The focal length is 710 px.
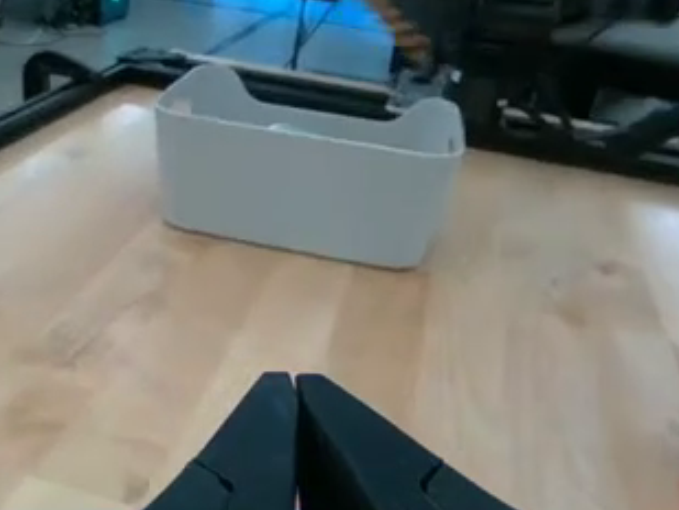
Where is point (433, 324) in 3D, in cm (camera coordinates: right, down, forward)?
(5.2, 4.0, 42.5)

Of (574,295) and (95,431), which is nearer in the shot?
(95,431)

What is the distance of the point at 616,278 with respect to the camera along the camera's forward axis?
517 mm

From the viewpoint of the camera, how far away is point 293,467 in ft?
0.24

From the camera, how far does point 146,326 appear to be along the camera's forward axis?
371mm

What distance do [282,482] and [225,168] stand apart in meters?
0.39

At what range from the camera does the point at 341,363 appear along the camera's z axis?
0.38 metres

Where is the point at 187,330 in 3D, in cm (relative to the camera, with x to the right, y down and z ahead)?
(-8.2, 4.1, 37.4)

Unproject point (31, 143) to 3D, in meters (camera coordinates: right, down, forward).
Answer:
(-0.258, -0.093, 0.565)

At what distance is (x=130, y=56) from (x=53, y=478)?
59.3cm

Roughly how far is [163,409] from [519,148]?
0.50 meters

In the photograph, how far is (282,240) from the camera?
18.33 inches

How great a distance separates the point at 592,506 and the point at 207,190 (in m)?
0.28

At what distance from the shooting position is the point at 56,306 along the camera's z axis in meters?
0.37

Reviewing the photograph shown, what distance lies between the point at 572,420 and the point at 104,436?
22.7cm

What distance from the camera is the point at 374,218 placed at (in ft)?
1.48

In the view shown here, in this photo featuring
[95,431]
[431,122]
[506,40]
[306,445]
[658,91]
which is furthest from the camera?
[658,91]

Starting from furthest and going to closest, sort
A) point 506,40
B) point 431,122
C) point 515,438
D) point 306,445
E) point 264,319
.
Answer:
1. point 506,40
2. point 431,122
3. point 264,319
4. point 515,438
5. point 306,445

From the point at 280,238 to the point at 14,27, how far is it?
14.236 ft

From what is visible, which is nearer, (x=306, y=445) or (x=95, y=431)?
(x=306, y=445)

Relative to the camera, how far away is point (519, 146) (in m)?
0.72

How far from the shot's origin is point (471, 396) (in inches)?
14.57

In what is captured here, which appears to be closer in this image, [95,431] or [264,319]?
[95,431]
